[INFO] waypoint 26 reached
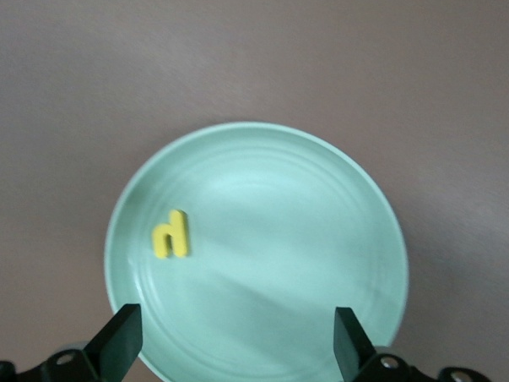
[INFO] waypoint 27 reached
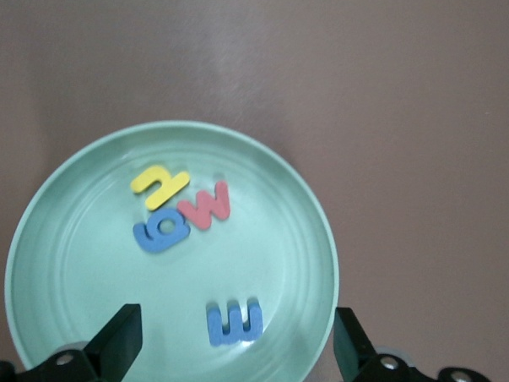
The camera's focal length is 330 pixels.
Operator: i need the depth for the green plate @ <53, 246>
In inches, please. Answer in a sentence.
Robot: From the look of it, the green plate @ <53, 246> is 8.1 inches from the camera.
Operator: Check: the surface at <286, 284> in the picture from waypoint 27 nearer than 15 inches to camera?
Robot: yes
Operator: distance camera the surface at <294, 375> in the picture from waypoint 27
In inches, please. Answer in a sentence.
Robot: Along the camera's viewing axis, the surface at <294, 375> in the picture from waypoint 27 is 8.2 inches out.
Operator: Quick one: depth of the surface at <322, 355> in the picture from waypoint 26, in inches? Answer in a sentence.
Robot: The distance from the camera to the surface at <322, 355> in the picture from waypoint 26 is 8.9 inches.
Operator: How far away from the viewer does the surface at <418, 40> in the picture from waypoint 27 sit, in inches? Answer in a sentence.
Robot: The camera is separated from the surface at <418, 40> in the picture from waypoint 27 by 9.5 inches.
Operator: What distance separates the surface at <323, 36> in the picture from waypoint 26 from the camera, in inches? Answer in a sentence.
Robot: The distance between the lens and the surface at <323, 36> in the picture from waypoint 26 is 8.6 inches.
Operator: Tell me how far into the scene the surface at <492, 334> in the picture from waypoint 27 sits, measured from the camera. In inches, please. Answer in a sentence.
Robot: Looking through the camera, the surface at <492, 334> in the picture from waypoint 27 is about 9.9 inches away.
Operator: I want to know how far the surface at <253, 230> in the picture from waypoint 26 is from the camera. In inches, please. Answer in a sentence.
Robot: In camera coordinates, the surface at <253, 230> in the picture from waypoint 26 has a depth of 9.1 inches.
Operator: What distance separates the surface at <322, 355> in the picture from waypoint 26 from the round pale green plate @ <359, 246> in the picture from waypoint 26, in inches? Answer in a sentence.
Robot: A string stretched from the surface at <322, 355> in the picture from waypoint 26 to the round pale green plate @ <359, 246> in the picture from waypoint 26 would measure 3.2 inches.
